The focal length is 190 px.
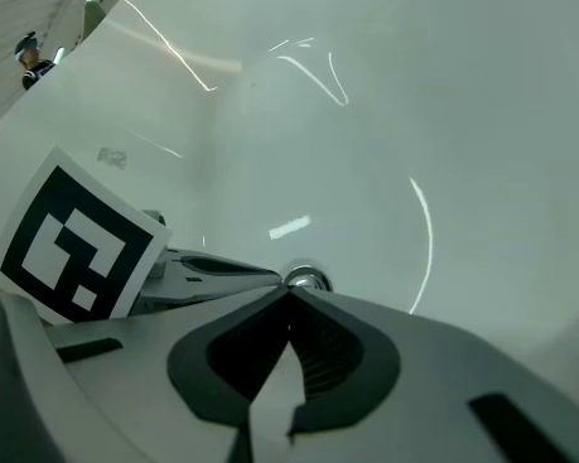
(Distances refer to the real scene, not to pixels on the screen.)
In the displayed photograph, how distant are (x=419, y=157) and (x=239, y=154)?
297 millimetres

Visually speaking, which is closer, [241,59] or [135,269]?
[135,269]

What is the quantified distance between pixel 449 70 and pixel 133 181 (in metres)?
0.498

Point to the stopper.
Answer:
(308, 280)

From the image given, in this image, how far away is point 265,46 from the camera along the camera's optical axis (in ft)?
1.230

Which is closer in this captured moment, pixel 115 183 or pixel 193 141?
pixel 115 183

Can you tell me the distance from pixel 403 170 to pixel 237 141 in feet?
1.006

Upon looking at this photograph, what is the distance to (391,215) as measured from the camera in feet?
0.598

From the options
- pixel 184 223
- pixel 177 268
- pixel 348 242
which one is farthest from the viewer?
pixel 184 223

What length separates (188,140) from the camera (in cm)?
40.4

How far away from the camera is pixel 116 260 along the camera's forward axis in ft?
0.227

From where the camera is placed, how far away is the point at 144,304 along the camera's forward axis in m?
0.082

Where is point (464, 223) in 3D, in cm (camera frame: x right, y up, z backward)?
(16.4, 0.0, -14.3)

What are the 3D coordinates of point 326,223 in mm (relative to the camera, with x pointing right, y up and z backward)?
(43, 8, -223)

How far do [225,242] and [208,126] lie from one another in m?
0.325

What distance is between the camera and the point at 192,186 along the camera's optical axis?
367 mm

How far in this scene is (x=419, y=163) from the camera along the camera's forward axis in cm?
16.7

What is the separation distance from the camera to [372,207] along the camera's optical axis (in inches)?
7.57
